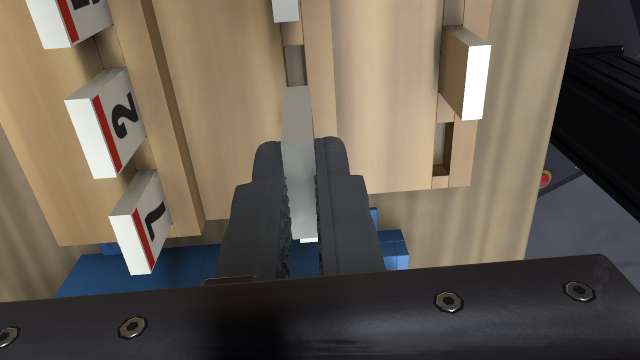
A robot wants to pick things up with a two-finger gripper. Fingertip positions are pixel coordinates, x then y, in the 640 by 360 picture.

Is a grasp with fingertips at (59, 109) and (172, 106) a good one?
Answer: Yes

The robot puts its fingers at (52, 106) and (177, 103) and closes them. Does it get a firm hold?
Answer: Yes

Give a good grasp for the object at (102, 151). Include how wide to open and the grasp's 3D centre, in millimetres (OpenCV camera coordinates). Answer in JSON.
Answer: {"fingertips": [[66, 117], [169, 111]], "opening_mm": 49, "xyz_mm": [-96, -31, 210]}

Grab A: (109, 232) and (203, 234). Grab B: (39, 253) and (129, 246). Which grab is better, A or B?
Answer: A

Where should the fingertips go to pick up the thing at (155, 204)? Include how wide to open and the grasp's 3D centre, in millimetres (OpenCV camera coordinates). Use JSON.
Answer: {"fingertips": [[86, 167], [203, 247]], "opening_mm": 74, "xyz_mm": [-92, 16, 238]}

